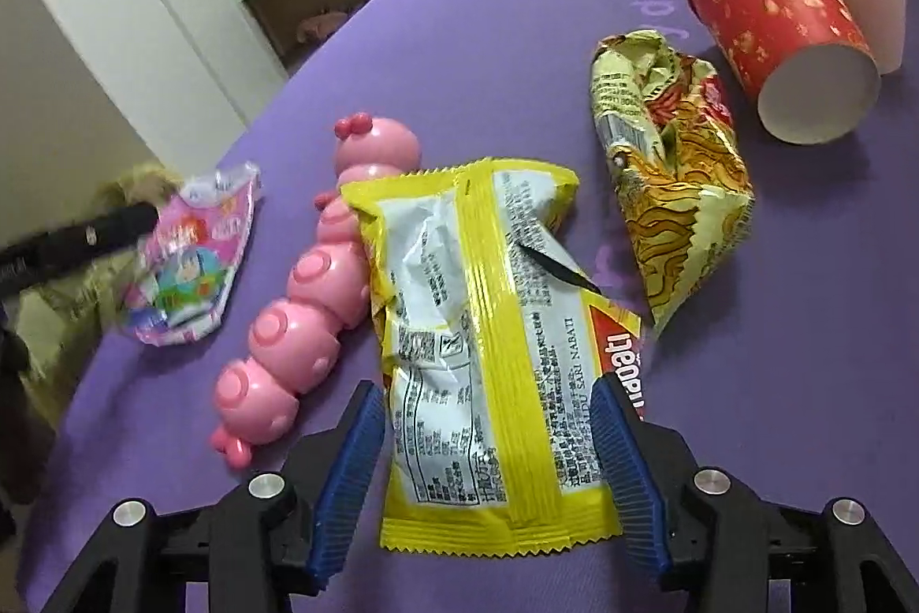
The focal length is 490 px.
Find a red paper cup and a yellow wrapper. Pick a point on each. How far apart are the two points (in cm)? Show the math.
Red paper cup: pixel (794, 47), depth ≈ 11.8 cm
Yellow wrapper: pixel (492, 350), depth ≈ 12.1 cm
Offset in the image plane ≈ 13.0 cm
Depth offset = 12.1 - 11.8 = 0.3 cm
Distance = √(offset in the image plane² + depth offset²) = √(13.0² + 0.3²) = 13.0 cm
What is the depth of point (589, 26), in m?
0.25
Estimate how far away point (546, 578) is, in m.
0.10
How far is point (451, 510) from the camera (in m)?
0.11
